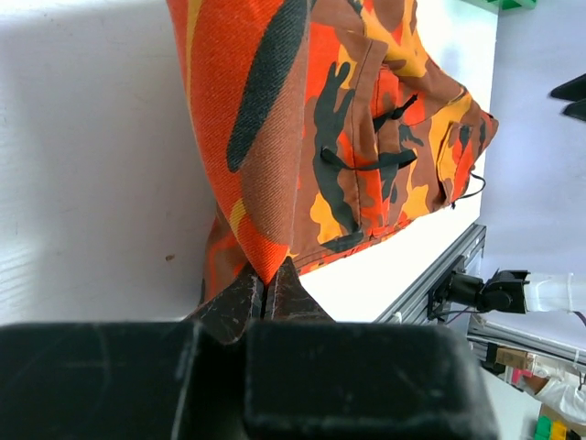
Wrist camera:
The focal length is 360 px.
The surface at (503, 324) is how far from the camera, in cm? 97.8 cm
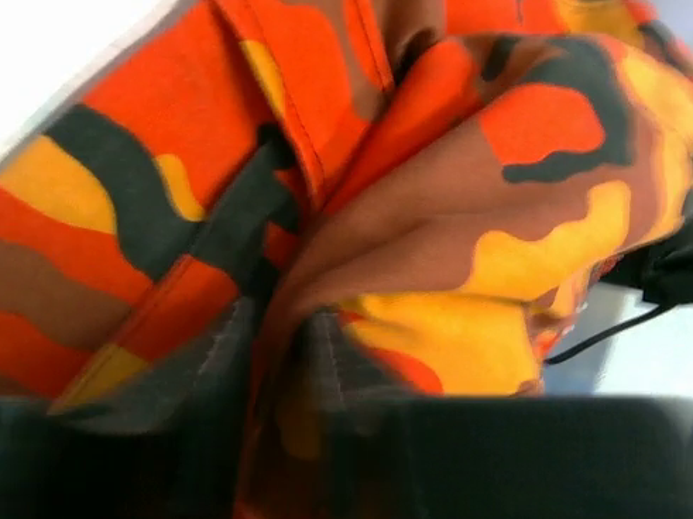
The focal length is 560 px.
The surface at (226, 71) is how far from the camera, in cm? 14.3 cm
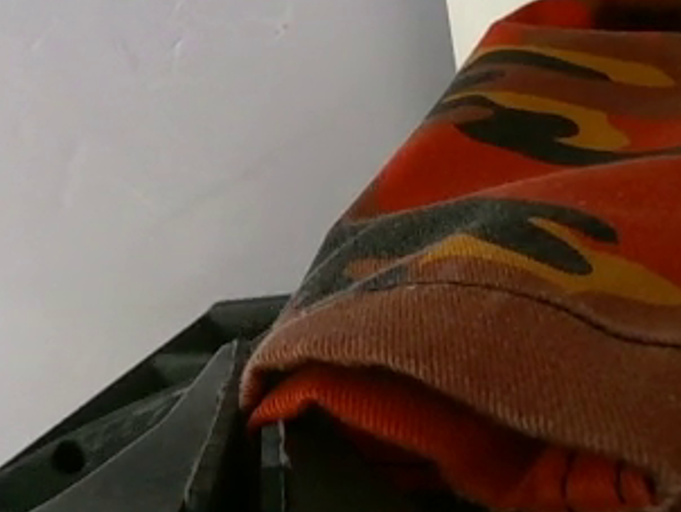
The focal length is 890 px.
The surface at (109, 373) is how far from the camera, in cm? 79.2 cm
